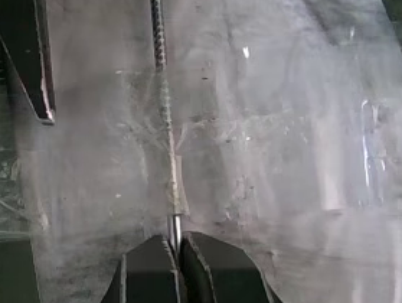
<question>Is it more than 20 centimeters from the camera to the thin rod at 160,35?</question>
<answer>no</answer>
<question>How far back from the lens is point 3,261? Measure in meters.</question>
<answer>0.094 meters from the camera.</answer>
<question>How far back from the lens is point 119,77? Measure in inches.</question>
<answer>Maybe 4.4 inches.</answer>
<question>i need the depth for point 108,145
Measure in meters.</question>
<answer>It's about 0.106 meters away.</answer>
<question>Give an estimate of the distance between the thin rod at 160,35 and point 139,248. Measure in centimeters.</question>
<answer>Roughly 4.5 centimeters.</answer>
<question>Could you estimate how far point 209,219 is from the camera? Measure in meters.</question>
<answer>Roughly 0.102 meters from the viewpoint.</answer>
